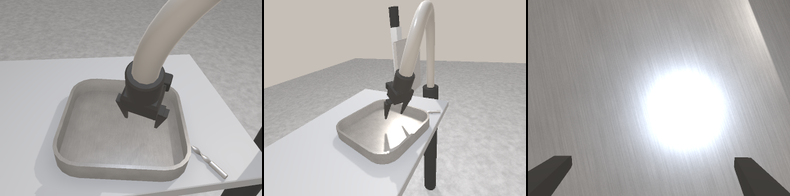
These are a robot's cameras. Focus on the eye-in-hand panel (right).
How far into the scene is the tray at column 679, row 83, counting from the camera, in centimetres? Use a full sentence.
The estimated depth of the tray at column 679, row 83 from the camera is 15.0cm.

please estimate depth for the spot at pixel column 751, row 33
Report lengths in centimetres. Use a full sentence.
The spot at pixel column 751, row 33 lies at roughly 14.8cm from the camera.

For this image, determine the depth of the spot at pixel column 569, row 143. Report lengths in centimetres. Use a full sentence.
From the lens, the spot at pixel column 569, row 143 is about 15.4cm away.

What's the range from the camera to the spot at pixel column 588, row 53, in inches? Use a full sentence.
The spot at pixel column 588, row 53 lies at roughly 6.4in from the camera.

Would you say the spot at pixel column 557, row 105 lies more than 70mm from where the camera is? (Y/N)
Y

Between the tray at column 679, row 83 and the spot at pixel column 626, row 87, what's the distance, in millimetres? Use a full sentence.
Taking depth into account, the tray at column 679, row 83 and the spot at pixel column 626, row 87 are 31mm apart.

